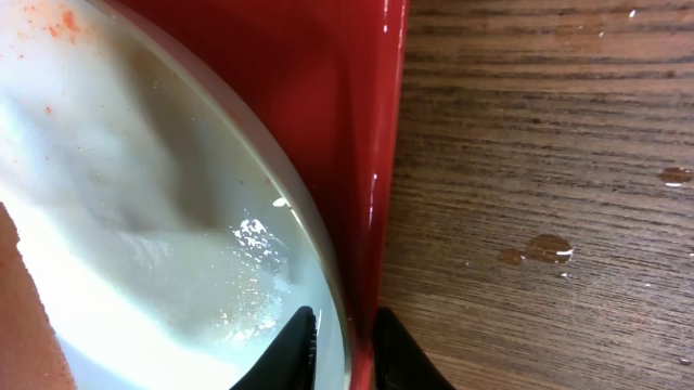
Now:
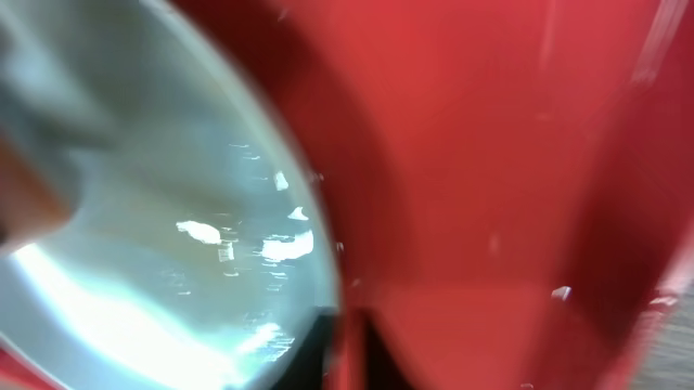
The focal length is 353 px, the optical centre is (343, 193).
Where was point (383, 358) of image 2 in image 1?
on the gripper
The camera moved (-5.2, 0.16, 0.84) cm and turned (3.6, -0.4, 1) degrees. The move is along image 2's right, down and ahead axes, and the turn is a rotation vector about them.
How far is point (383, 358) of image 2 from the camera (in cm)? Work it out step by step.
In image 1: it moves with the camera, so can't triangulate
Estimated depth ≈ 6.5 cm
